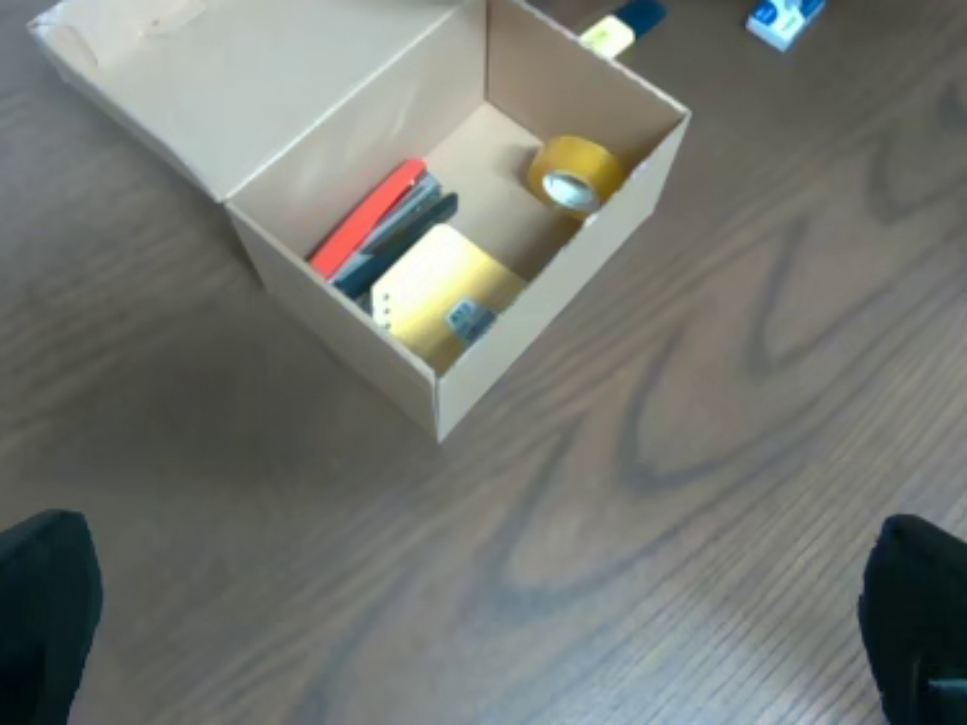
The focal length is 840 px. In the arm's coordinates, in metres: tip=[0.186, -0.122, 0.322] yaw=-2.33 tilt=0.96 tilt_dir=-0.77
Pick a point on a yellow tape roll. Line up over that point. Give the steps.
Yellow tape roll: at (574, 176)
Where the gripper would land: (458, 680)
Gap right in the image ≈ 0.060 m
Gap up in the image ≈ 0.249 m
Image right, in the arm's axes = (cos(yaw), sin(yaw)) = (cos(-2.33), sin(-2.33)) = (-0.688, -0.725)
Image up, in the arm's axes = (-sin(yaw), cos(yaw)) = (0.725, -0.688)
Move = gap right × image right + gap up × image up = 0.060 × (-0.688, -0.725) + 0.249 × (0.725, -0.688) = (0.139, -0.215) m
New position = tip + move = (0.186, -0.122) + (0.139, -0.215) = (0.325, -0.337) m
Distance to move = √(0.139² + (-0.215)²) = 0.256 m
Lined up already (within 0.02 m)? 0.256 ≥ 0.02, so no
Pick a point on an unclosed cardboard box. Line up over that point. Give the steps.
Unclosed cardboard box: at (299, 42)
Where the gripper would land: (458, 680)
Gap right in the image ≈ -0.090 m
Gap up in the image ≈ 0.298 m
Image right, in the arm's axes = (cos(yaw), sin(yaw)) = (cos(-2.33), sin(-2.33)) = (-0.688, -0.725)
Image up, in the arm's axes = (-sin(yaw), cos(yaw)) = (0.725, -0.688)
Move = gap right × image right + gap up × image up = -0.090 × (-0.688, -0.725) + 0.298 × (0.725, -0.688) = (0.278, -0.140) m
New position = tip + move = (0.186, -0.122) + (0.278, -0.140) = (0.464, -0.262) m
Distance to move = √(0.278² + (-0.140)²) = 0.311 m
Lined up already (within 0.02 m)? 0.311 ≥ 0.02, so no
